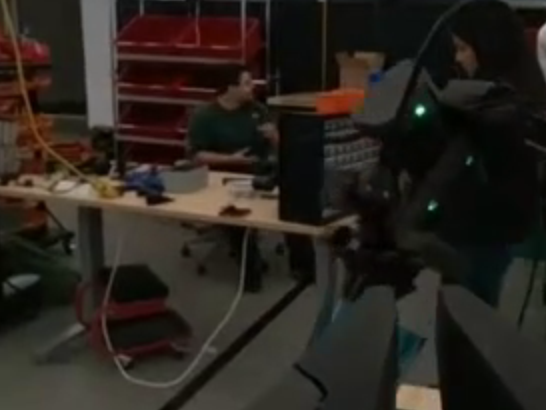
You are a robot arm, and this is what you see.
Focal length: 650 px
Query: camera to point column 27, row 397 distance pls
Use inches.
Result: 104.6 in
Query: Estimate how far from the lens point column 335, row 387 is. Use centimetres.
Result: 6.8 cm
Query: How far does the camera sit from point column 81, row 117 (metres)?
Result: 5.641 m
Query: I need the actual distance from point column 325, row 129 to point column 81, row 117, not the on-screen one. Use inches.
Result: 154.9 in
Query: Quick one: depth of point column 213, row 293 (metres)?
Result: 3.548 m
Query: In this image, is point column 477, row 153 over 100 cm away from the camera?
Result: nope
